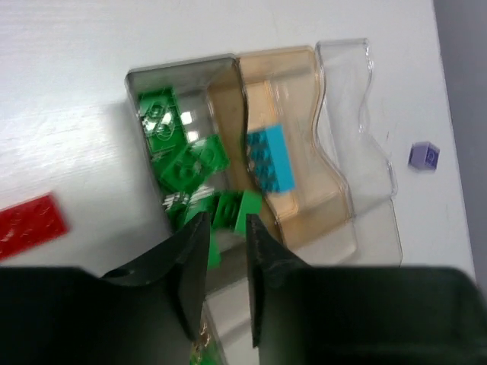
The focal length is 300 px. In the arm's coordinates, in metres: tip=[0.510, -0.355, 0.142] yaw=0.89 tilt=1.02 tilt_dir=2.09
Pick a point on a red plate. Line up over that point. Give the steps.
Red plate: at (31, 223)
Spot straight below the gripper: (177, 211)
Offset right in the picture ≈ -0.090 m
Offset up in the picture ≈ -0.008 m
Picture right, in the arm's axes = (cos(yaw), sin(yaw)) = (cos(0.89), sin(0.89)) = (0.629, 0.777)
Picture up, in the arm's axes = (-sin(yaw), cos(yaw)) = (-0.777, 0.629)
Move = offset right · picture right + offset up · picture up = -0.090 · (0.629, 0.777) + (-0.008) · (-0.777, 0.629) = (-0.050, -0.075) m
Target = tip + move = (0.510, -0.355) + (-0.050, -0.075) = (0.460, -0.430) m
Length of the move = √((-0.050)² + (-0.075)²) = 0.090 m
Already lined up (within 0.02 m)? 0.090 ≥ 0.02, so no
